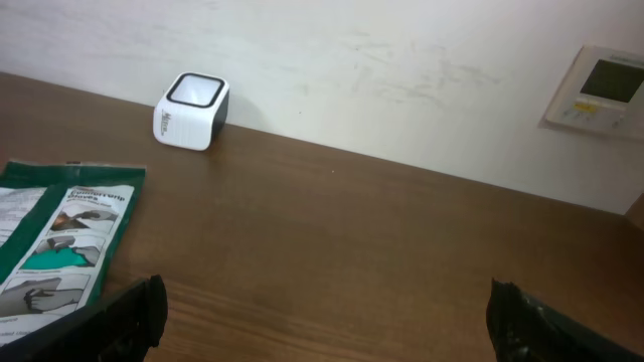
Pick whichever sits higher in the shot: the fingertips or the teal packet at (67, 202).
the teal packet at (67, 202)
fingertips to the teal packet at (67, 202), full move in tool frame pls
left 261 mm, down 89 mm, forward 220 mm
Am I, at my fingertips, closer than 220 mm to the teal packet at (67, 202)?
no
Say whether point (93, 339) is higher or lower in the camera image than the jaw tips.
lower
